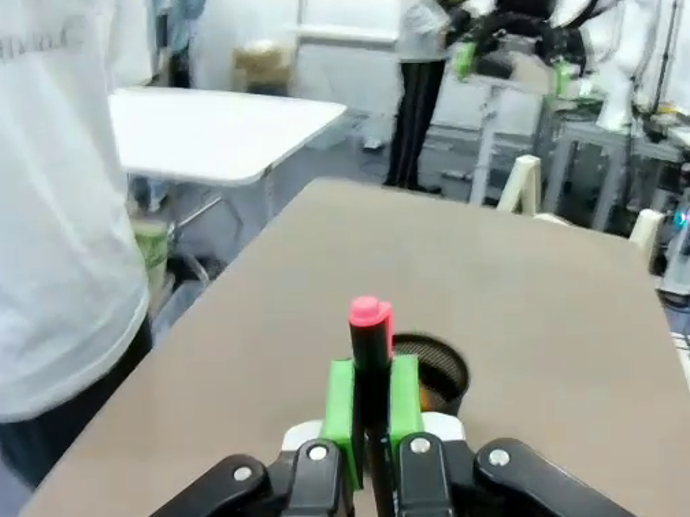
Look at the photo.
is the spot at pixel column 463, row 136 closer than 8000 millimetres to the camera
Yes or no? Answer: Yes.
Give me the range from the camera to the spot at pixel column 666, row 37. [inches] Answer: 85.9 inches.
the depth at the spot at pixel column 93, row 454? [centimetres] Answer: 38.5 centimetres.
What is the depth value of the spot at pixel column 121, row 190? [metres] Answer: 0.585 metres.
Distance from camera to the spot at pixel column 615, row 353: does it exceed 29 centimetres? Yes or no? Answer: Yes.
